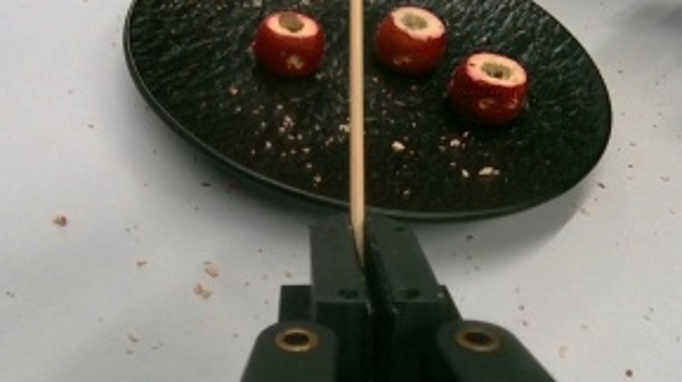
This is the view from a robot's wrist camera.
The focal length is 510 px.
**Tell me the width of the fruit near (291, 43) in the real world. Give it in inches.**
roughly 1.1 inches

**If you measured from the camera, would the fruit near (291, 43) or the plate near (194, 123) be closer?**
the plate

